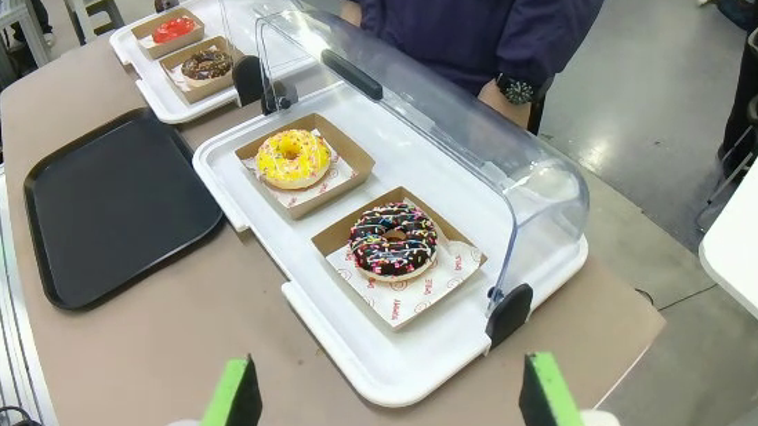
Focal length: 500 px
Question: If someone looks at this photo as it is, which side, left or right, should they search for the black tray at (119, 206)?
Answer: left

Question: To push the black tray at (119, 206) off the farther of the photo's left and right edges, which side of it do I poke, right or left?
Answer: left

